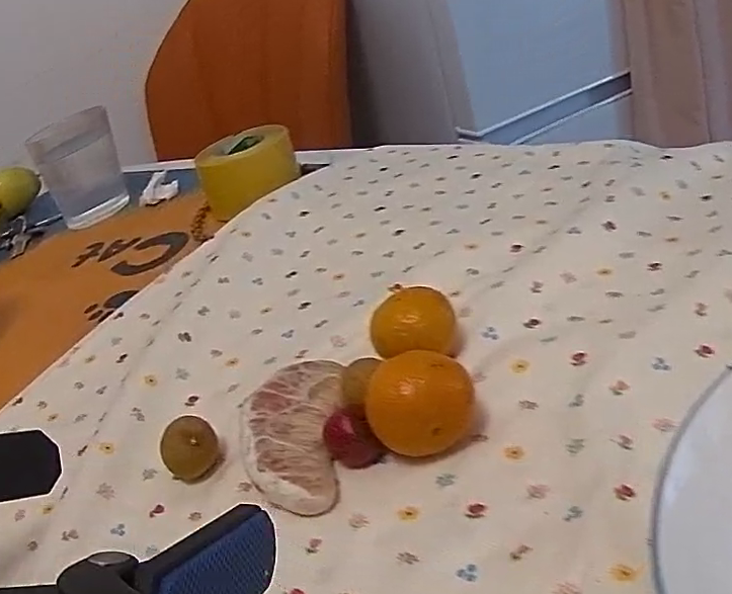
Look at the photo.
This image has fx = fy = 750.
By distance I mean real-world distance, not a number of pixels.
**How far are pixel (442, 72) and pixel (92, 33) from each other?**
66.0 cm.

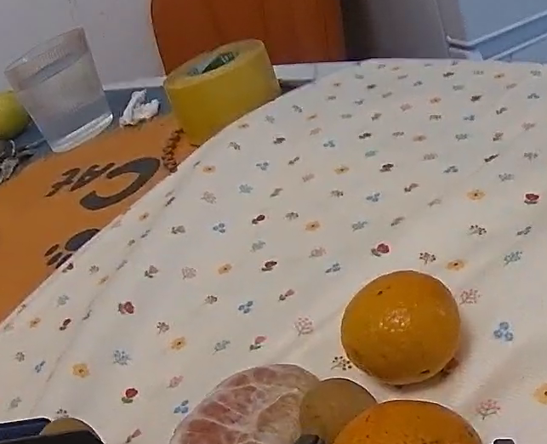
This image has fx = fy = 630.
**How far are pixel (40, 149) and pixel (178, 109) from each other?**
26.7 cm.

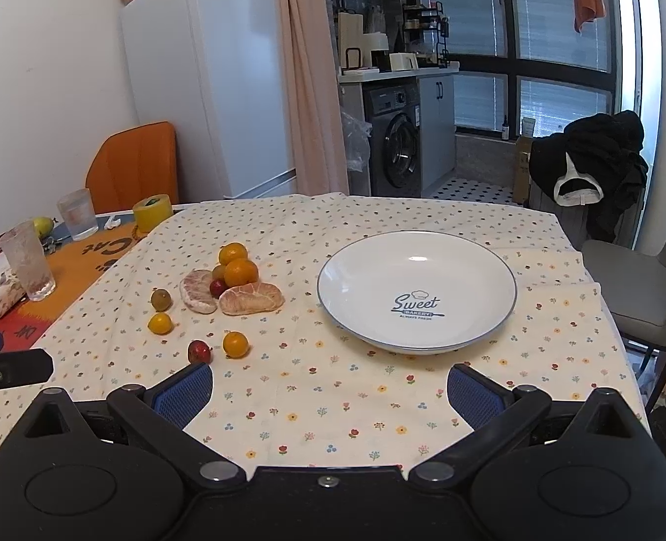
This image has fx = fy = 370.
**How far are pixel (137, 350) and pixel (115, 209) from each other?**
111.3 cm.

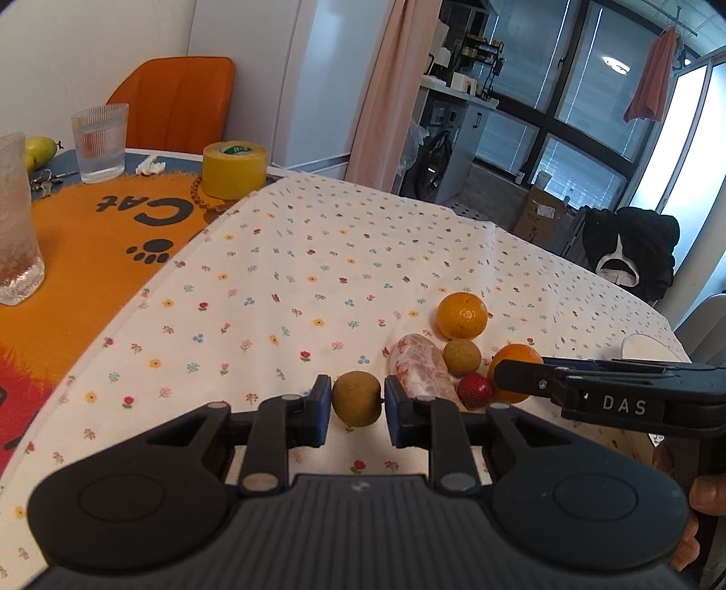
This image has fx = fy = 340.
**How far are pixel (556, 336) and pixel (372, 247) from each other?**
20.3 cm.

